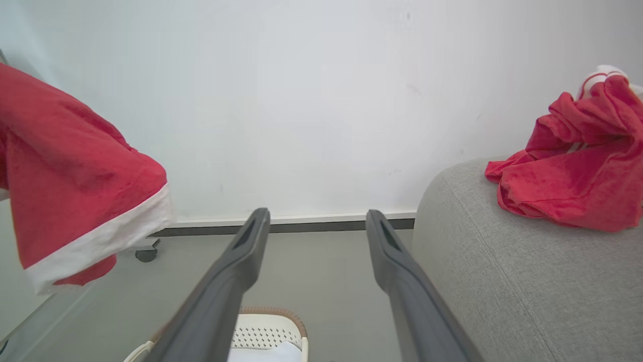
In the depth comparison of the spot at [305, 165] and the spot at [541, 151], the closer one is the spot at [541, 151].
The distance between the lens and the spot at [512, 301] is 23 cm.
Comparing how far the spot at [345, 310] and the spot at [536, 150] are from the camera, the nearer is the spot at [536, 150].
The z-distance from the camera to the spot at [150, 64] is 64 cm.
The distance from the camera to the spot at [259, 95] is 65 cm.
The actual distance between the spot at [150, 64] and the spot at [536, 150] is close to 86 cm.
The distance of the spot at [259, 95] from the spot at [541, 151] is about 60 cm.
